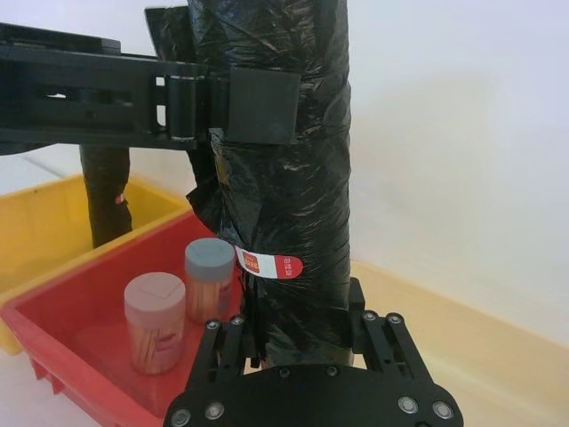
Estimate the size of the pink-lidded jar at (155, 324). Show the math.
Real size ≈ 8.4 cm
Edge pixels: (155, 272), (155, 374)
Apparent size = 374 − 272 = 102 px
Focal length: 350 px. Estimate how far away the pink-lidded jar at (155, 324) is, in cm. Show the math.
Distance from the camera = focal length × real size / apparent size = 350 × 8.4 / 102 = 28.8 cm
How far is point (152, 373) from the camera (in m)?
0.29
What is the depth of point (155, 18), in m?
0.10
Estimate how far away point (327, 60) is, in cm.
8.9
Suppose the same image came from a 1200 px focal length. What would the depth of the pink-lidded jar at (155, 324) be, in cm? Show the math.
Distance from the camera = focal length × real size / apparent size = 1200 × 8.4 / 102 = 98.8 cm
